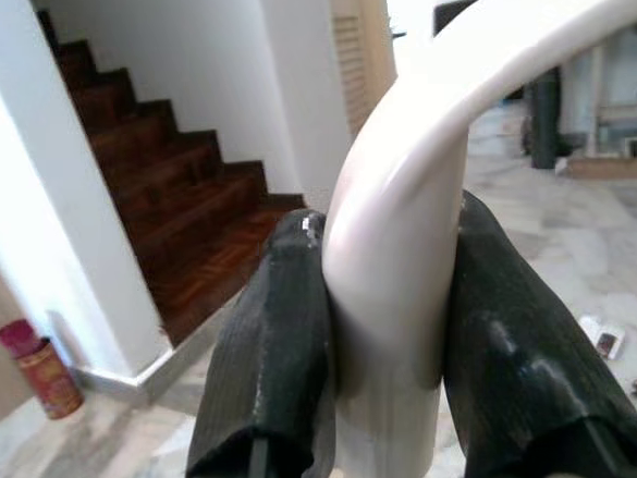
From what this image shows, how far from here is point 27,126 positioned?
0.929 m

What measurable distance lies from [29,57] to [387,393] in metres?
1.124

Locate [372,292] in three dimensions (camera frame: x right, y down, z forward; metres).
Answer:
(0.008, 0.008, 0.063)

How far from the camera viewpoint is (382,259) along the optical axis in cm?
6.0

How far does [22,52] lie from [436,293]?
112.7 centimetres

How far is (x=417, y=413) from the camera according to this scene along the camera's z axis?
0.081m

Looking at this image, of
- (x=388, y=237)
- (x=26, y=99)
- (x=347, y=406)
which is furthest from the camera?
(x=26, y=99)

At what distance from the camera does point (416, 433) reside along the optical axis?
0.281ft

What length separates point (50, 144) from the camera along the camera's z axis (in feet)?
3.166

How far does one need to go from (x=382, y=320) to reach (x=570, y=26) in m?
0.062

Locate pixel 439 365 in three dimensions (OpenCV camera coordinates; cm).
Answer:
(2.0, 2.1, 7.4)

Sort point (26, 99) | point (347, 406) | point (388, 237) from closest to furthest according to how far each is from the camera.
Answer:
point (388, 237)
point (347, 406)
point (26, 99)

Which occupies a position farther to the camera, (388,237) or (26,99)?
(26,99)

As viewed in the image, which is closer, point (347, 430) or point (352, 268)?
point (352, 268)

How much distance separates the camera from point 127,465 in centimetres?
104.7

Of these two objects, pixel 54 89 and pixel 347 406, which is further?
pixel 54 89

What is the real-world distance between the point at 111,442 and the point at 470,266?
1295 millimetres

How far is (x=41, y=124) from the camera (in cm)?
94.9

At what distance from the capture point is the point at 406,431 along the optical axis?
0.083 meters

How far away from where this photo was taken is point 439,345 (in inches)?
2.76

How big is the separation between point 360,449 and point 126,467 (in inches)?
46.07

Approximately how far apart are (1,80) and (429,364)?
109.8 centimetres

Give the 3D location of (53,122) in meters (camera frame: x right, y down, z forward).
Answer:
(-0.576, -0.254, 0.969)
